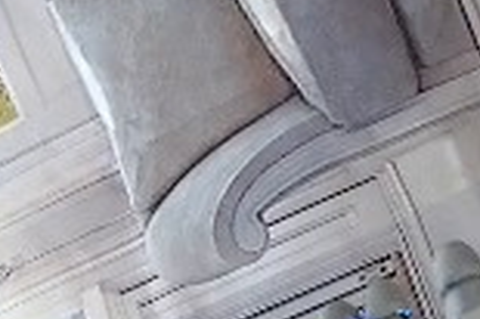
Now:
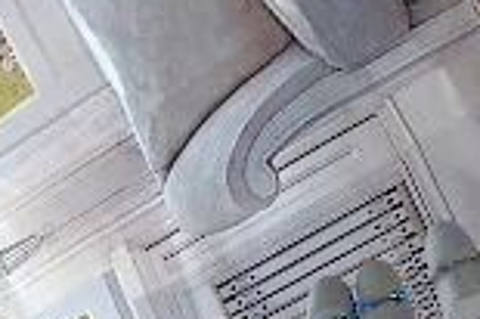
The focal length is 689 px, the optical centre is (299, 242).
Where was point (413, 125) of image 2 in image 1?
[413, 193]
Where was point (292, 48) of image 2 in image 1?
[294, 99]
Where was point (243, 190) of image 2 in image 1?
[229, 242]
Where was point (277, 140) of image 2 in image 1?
[269, 194]
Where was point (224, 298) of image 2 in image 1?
out of view
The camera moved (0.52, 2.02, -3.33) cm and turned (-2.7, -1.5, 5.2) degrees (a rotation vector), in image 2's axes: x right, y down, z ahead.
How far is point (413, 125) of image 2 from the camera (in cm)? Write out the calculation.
Match in image 1: (413, 193)
Lens distortion: small, but non-square pixels can throw off triangulation
Depth ≈ 58.5 cm
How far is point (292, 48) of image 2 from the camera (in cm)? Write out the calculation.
Match in image 1: (294, 99)
Lens distortion: small, but non-square pixels can throw off triangulation
Depth ≈ 60.1 cm
